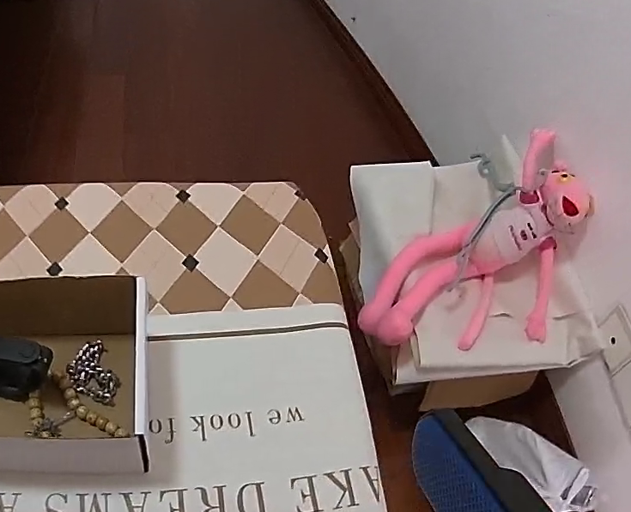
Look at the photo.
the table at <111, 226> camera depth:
0.462 metres
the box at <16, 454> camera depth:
0.270 metres
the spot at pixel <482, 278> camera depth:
0.891 metres
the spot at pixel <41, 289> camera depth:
0.334 metres
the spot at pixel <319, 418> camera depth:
0.382 metres
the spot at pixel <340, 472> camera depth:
0.357 metres
